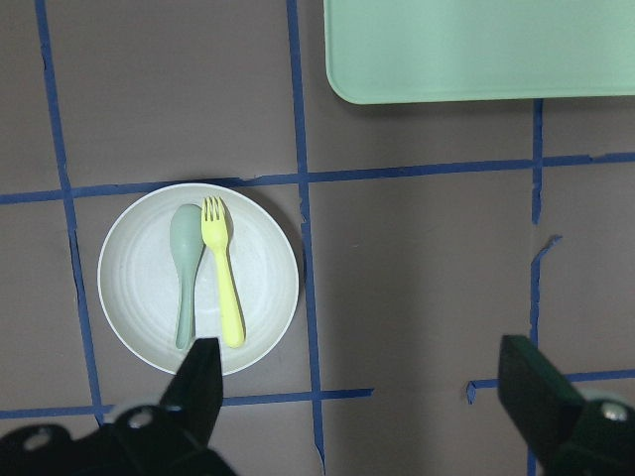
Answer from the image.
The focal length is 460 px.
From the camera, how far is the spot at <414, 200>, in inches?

Close to 18.5 in.

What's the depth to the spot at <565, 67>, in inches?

About 17.6 in from the camera.

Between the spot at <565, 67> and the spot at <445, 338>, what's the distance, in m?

I get 0.295 m.

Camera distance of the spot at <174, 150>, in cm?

The camera is 46.0 cm from the spot at <174, 150>.

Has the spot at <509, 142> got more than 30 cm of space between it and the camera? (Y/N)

Y

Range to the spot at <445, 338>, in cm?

Its depth is about 49.5 cm.

